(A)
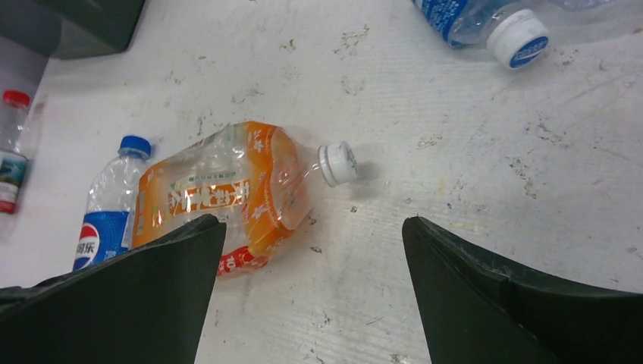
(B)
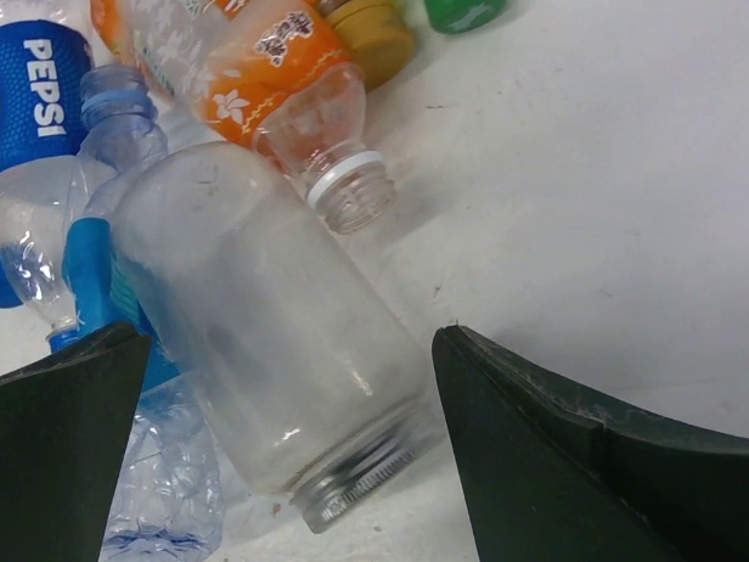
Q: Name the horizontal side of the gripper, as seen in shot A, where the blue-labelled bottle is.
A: right
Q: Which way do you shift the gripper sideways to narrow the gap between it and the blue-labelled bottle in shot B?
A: left
